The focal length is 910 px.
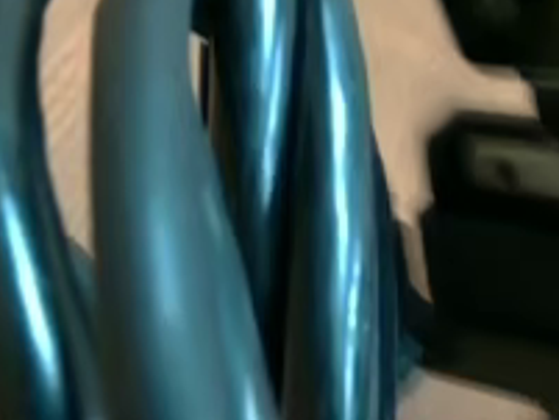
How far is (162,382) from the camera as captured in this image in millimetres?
58

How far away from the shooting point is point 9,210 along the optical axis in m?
0.069

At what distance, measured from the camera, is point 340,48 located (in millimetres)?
87

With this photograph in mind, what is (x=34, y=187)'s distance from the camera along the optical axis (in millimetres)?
70

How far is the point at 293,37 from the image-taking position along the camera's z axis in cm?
8.6

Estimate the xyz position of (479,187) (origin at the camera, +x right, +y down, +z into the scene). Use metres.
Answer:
(0.048, -0.005, 0.213)

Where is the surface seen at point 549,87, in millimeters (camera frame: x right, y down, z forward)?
(54, -24, 176)

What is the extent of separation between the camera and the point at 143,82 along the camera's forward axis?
2.72 inches

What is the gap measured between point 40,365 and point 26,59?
0.083 feet

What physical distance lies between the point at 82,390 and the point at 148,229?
0.013 metres

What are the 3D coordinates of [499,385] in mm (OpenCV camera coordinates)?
(55, 44, 224)

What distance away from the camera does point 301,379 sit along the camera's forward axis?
79 millimetres

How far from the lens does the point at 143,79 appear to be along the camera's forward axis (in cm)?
6.9

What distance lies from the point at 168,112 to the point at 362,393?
31 millimetres

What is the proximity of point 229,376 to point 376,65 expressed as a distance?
2.097 ft

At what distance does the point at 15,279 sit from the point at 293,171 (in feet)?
0.092

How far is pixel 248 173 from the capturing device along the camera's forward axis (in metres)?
0.082
